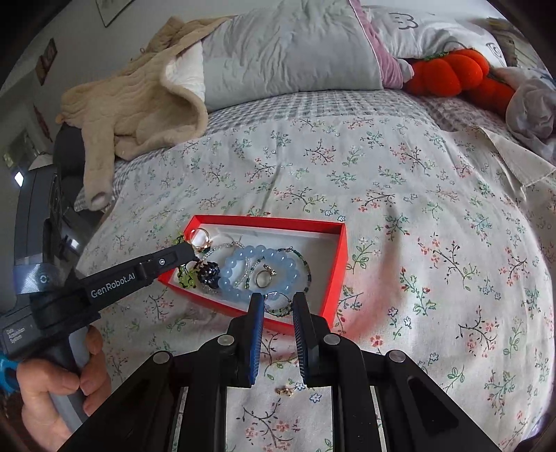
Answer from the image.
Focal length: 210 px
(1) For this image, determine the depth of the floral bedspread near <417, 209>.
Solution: About 22 centimeters
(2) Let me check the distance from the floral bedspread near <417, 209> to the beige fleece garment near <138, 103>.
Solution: About 105 centimeters
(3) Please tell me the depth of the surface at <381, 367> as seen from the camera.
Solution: About 6 centimeters
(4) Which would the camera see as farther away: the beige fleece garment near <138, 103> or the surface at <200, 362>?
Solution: The beige fleece garment near <138, 103>
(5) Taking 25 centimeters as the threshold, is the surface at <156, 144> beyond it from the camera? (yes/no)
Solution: Yes
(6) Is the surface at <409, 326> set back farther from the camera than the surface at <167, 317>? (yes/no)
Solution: No
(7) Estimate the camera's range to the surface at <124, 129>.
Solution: About 67 centimeters
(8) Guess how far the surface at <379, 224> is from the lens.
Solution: About 23 centimeters
